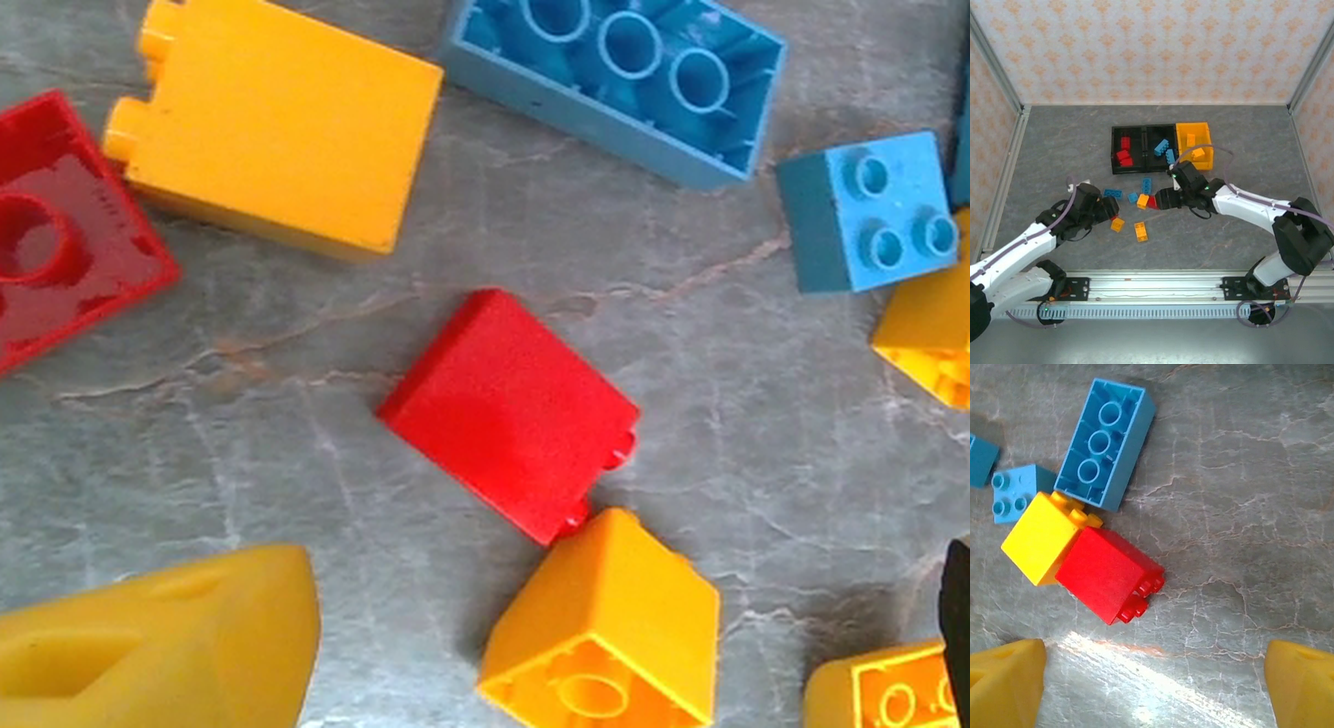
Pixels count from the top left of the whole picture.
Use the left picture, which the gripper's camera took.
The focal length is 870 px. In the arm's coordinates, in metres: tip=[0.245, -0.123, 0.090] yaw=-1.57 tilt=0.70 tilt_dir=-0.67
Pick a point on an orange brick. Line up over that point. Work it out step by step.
Orange brick: at (601, 638)
Going straight down, the gripper lands at: (455, 489)
Error right in the image ≈ 0.020 m
Error up in the image ≈ -0.024 m
Image right, in the arm's axes = (cos(yaw), sin(yaw)) = (cos(-1.57), sin(-1.57)) = (0.001, -1.000)
Image up, in the arm's axes = (-sin(yaw), cos(yaw)) = (1.000, 0.001)
Move = error right · image right + error up · image up = 0.020 · (0.001, -1.000) + (-0.024) · (1.000, 0.001) = (-0.024, -0.020) m
Target = tip + move = (0.245, -0.123) + (-0.024, -0.020) = (0.221, -0.143) m
Distance to move = √((-0.024)² + (-0.020)²) = 0.031 m
Already lined up (within 0.02 m)? 0.031 ≥ 0.02, so no
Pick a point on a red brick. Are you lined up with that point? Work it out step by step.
Red brick: at (508, 408)
Going straight down, the gripper lands at: (455, 489)
Error right in the image ≈ 0.010 m
Error up in the image ≈ 0.014 m
Image right, in the arm's axes = (cos(yaw), sin(yaw)) = (cos(-1.57), sin(-1.57)) = (0.001, -1.000)
Image up, in the arm's axes = (-sin(yaw), cos(yaw)) = (1.000, 0.001)
Move = error right · image right + error up · image up = 0.010 · (0.001, -1.000) + 0.014 · (1.000, 0.001) = (0.014, -0.010) m
Target = tip + move = (0.245, -0.123) + (0.014, -0.010) = (0.259, -0.133) m
Distance to move = √(0.014² + (-0.010)²) = 0.017 m
Lined up (within 0.02 m)? 0.017 < 0.02, so yes
